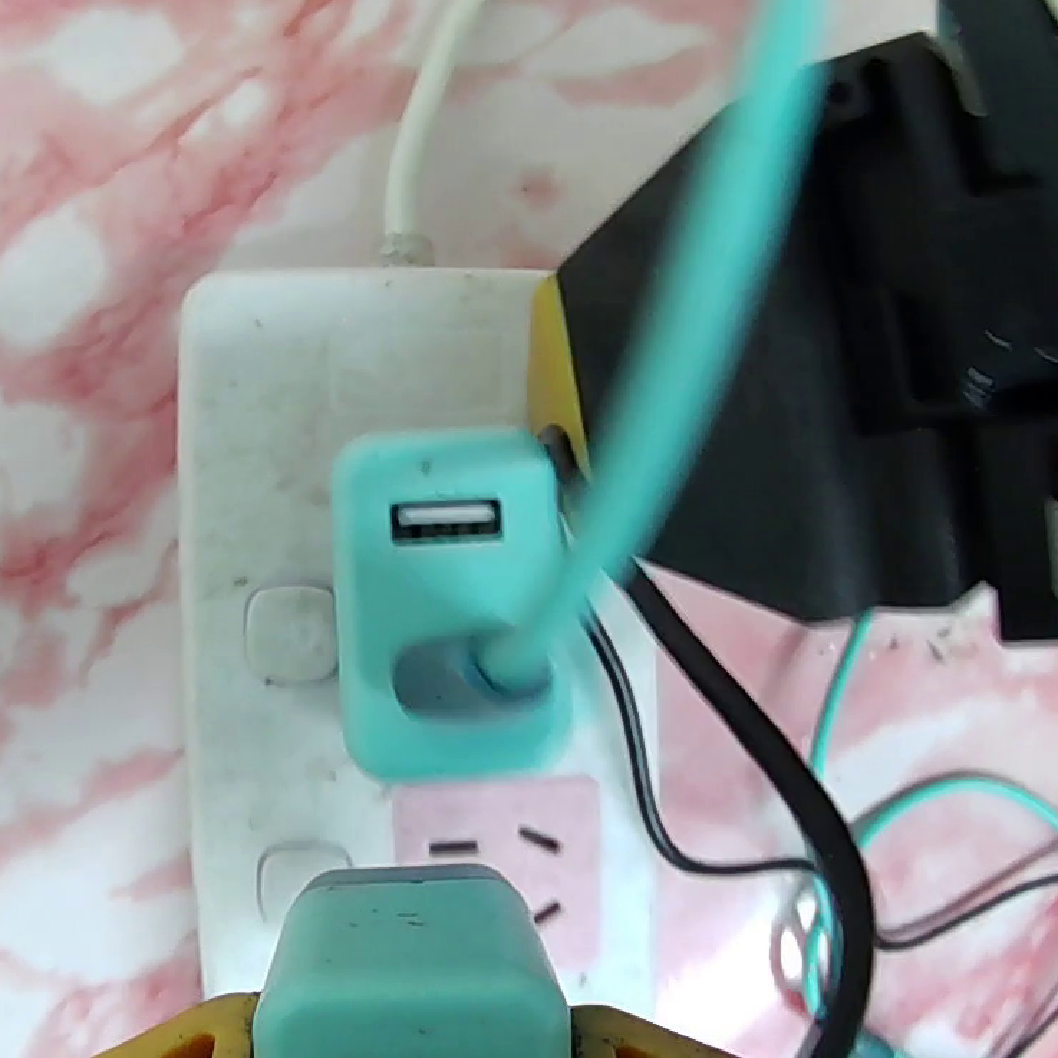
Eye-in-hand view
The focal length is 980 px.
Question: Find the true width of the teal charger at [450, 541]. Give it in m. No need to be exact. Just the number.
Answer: 0.02

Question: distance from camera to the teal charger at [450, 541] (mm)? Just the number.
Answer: 112

